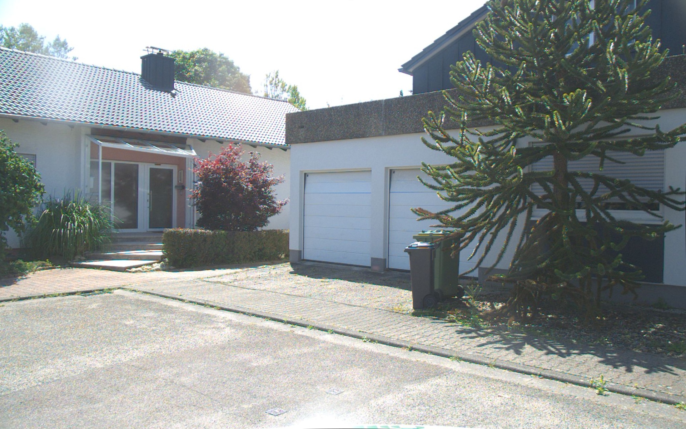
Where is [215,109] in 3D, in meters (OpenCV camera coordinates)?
(-5.19, -3.79, 22.57)

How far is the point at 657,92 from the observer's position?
8.51 metres

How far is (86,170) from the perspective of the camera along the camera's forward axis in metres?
16.3

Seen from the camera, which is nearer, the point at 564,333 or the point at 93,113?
the point at 564,333

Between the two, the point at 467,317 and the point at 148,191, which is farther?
the point at 148,191

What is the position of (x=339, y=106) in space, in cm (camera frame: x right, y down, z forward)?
(-22, -230, 1333)

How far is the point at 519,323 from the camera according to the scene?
309 inches

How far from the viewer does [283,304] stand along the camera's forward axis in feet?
29.5

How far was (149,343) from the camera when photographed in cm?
662

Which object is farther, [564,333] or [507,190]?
[507,190]

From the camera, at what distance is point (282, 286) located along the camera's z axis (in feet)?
35.1

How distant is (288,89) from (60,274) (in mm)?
46278

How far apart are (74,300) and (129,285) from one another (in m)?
1.77

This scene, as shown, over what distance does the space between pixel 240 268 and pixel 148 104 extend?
790cm

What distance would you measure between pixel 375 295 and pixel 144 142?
10578 mm

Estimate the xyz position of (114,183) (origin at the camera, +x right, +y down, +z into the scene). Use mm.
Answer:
(-7093, -781, 17446)

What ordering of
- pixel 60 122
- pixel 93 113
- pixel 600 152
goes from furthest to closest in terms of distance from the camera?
1. pixel 93 113
2. pixel 60 122
3. pixel 600 152

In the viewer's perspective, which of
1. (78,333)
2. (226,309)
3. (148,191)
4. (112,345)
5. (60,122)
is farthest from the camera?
(148,191)

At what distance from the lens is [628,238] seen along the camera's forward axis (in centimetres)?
734

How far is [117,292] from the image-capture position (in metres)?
10.7

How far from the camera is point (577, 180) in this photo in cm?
844

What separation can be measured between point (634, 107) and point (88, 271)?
37.8ft

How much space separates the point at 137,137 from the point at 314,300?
1089cm
